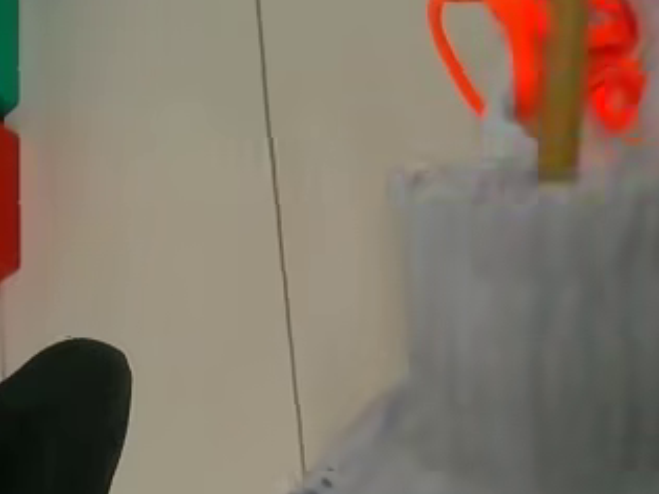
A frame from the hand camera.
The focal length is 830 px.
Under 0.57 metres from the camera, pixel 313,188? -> Yep.
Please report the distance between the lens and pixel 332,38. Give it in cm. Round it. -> Roughly 37 centimetres.
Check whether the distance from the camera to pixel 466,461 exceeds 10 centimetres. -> Nope.
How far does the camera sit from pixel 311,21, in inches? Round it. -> Approximately 15 inches.
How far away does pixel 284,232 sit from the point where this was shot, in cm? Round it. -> I'd estimate 35 centimetres.
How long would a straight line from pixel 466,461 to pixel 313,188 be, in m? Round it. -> Roughly 0.28 metres in a straight line.
